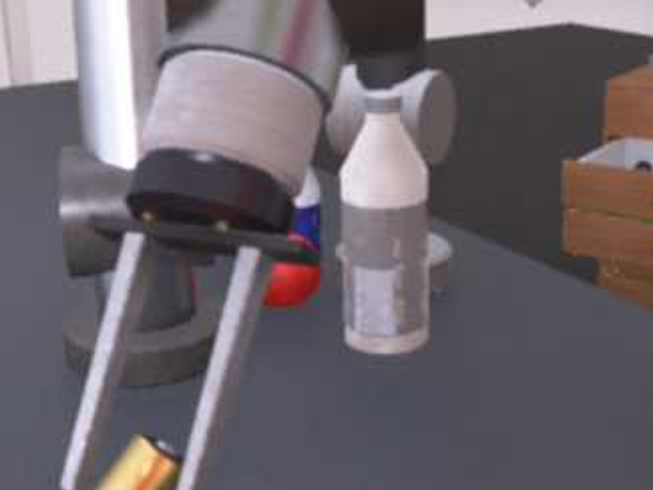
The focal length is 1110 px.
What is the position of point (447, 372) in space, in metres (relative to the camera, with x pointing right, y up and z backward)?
(0.095, -0.100, -0.879)

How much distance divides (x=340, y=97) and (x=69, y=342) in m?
0.32

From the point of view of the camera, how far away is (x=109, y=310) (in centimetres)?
46.6

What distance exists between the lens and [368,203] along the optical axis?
877 millimetres

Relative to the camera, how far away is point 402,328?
0.91 metres

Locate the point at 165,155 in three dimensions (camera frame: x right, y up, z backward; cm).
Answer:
(-6.4, 3.6, -44.8)

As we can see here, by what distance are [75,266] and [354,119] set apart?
28.1 centimetres

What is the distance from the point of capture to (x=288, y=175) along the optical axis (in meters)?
0.46

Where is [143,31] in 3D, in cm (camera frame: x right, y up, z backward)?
(-13.8, 16.2, -84.9)

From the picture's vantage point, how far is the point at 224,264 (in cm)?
113.3

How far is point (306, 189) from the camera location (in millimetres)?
1043

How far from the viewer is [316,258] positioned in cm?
45.5

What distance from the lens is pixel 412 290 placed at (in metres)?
0.91

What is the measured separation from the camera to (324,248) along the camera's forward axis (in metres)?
1.17
